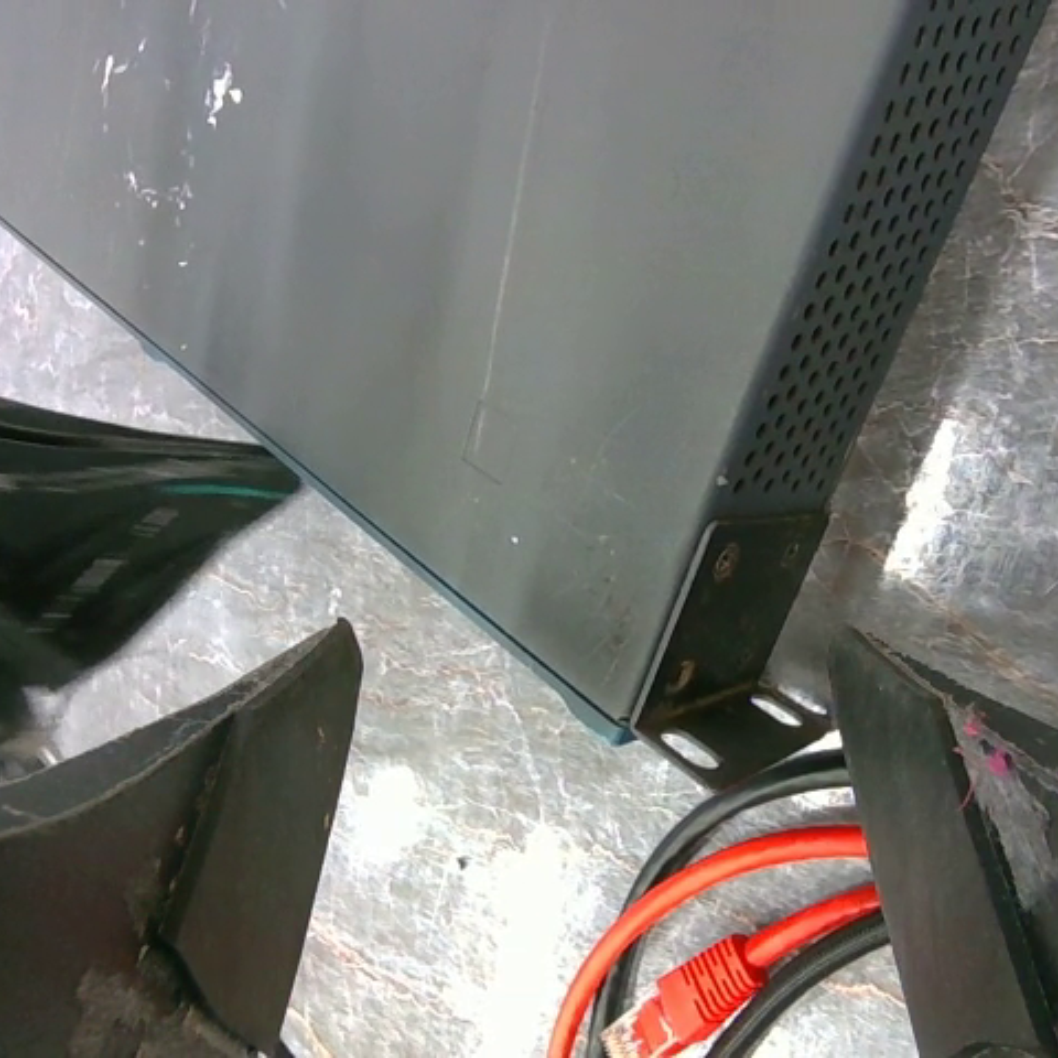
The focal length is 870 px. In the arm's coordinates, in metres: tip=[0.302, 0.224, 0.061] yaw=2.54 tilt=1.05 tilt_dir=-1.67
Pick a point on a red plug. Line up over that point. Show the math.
Red plug: pixel (677, 1021)
Going straight down, the gripper lands at: (614, 647)
Error right in the image ≈ -0.007 m (as if seen from straight overhead; perspective puts the point's pixel right of the landing spot)
Error up in the image ≈ -0.081 m
Image right, in the arm's axes = (cos(yaw), sin(yaw)) = (cos(2.54), sin(2.54)) = (-0.824, 0.566)
Image up, in the arm's axes = (-sin(yaw), cos(yaw)) = (-0.566, -0.824)
Move = error right × image right + error up × image up = -0.007 × (-0.824, 0.566) + (-0.081) × (-0.566, -0.824) = (0.052, 0.063) m
New position = tip + move = (0.302, 0.224) + (0.052, 0.063) = (0.354, 0.287) m
Distance to move = √(0.052² + 0.063²) = 0.082 m
Lined up to begin with (within 0.02 m)? 0.082 ≥ 0.02, so no
